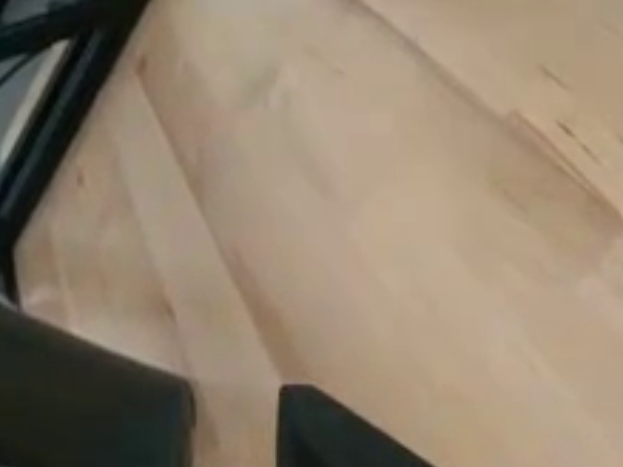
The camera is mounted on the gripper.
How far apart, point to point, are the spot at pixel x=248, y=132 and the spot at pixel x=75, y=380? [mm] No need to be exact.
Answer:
Approximately 168 millimetres.
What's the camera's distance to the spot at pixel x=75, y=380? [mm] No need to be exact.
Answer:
Approximately 401 millimetres.
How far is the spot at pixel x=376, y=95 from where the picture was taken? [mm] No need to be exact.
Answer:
Approximately 414 millimetres.
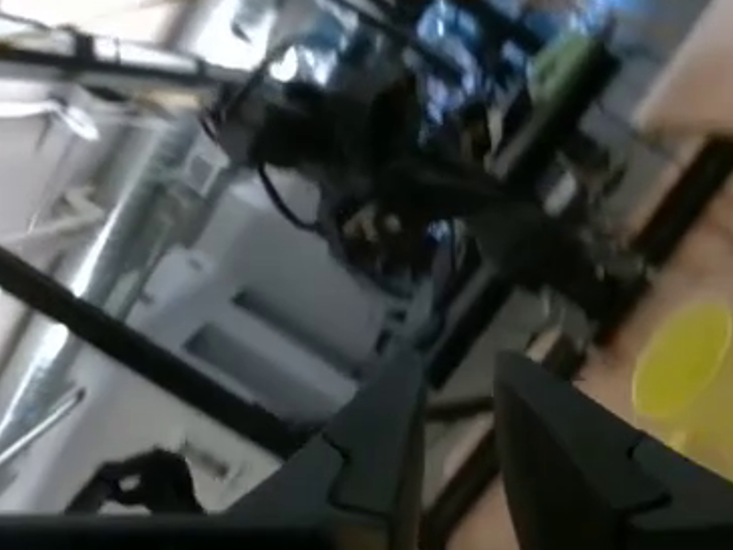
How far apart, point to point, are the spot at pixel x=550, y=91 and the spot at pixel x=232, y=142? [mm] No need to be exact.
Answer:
Approximately 758 millimetres.
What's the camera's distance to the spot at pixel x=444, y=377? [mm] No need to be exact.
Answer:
Approximately 1211 millimetres.
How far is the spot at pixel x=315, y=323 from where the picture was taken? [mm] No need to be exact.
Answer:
Approximately 5224 millimetres.
